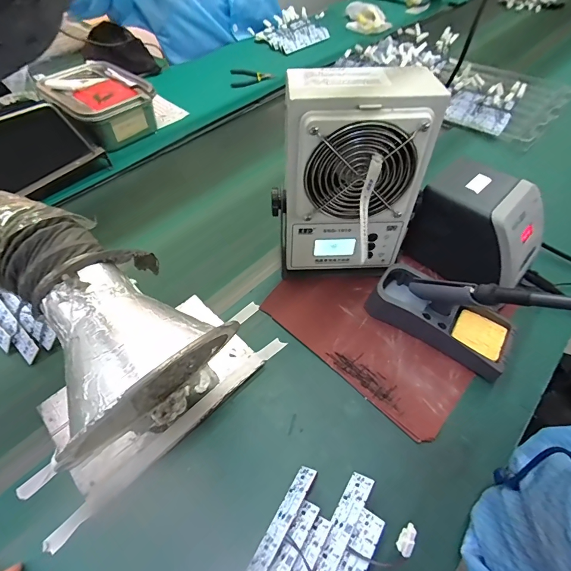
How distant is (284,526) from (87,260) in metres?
0.291

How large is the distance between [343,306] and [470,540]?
268 mm

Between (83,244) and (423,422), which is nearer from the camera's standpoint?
(83,244)

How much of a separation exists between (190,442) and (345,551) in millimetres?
178

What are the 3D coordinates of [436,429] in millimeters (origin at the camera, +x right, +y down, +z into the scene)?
(162, 156, 394)

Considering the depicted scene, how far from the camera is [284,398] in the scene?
1.334 feet

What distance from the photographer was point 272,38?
43.70 inches

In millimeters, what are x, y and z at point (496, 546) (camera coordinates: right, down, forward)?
(160, 198, 280)

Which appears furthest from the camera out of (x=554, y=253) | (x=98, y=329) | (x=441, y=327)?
(x=554, y=253)

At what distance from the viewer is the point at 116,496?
1.147 ft

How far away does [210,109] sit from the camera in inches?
32.71

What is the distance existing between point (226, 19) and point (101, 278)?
45.56 inches

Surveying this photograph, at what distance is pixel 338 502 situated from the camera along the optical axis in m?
0.342

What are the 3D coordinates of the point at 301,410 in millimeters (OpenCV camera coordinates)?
(18, 138, 400)

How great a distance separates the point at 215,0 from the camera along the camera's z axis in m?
1.057

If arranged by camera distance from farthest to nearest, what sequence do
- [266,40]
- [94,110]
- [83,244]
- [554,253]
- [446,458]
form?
[266,40] > [94,110] > [554,253] > [446,458] > [83,244]

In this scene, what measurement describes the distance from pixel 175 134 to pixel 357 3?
3.328 ft

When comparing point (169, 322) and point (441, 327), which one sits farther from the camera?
point (441, 327)

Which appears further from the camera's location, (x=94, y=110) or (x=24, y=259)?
(x=94, y=110)

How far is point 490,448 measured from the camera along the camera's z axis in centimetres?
38.3

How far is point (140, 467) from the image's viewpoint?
363 mm

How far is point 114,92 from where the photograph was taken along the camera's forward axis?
69.2cm

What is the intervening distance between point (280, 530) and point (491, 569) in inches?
6.50
